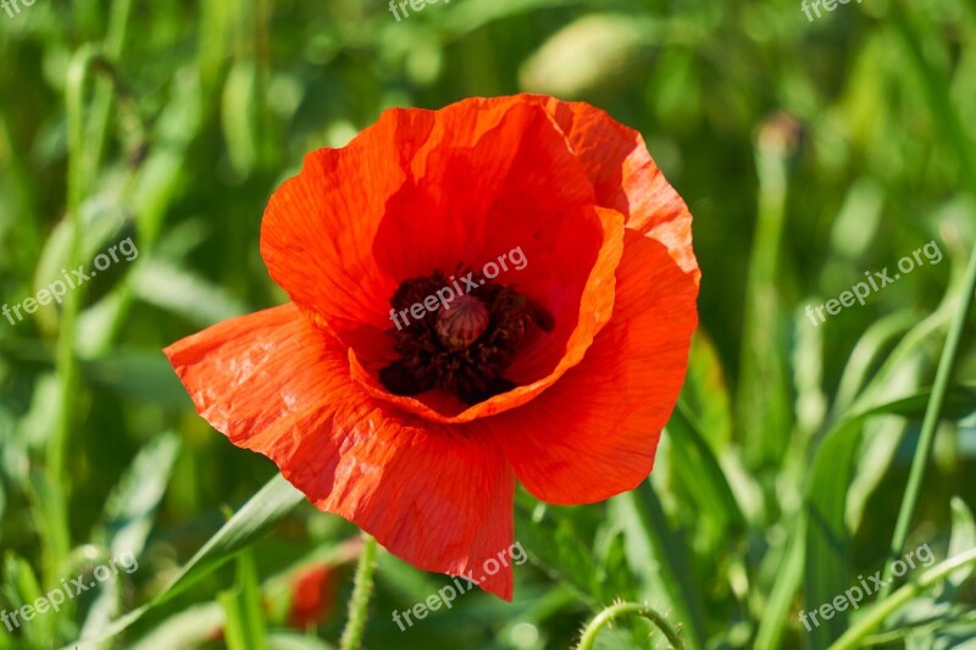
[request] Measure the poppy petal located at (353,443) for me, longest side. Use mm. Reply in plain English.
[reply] It measures roughly 54 millimeters.
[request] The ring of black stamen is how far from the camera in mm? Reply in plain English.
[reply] About 294 millimeters.
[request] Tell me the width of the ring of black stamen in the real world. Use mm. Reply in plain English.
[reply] Looks like 27 millimeters.
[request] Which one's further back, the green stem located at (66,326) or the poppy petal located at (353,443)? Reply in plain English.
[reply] The green stem is the farther one.
